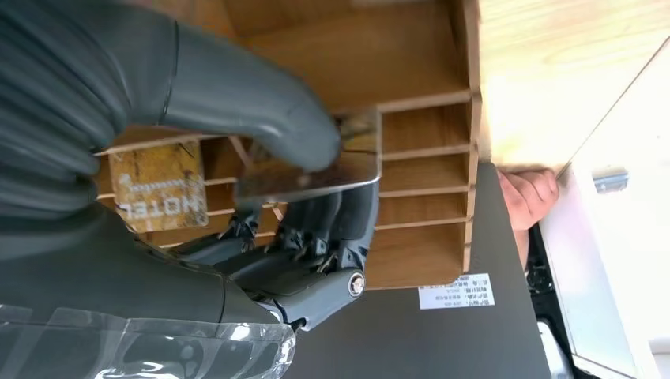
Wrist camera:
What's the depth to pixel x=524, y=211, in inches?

about 18.6 in

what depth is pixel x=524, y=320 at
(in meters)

about 0.306 m

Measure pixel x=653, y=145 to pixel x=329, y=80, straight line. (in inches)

about 18.7 in

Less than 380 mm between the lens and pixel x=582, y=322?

no

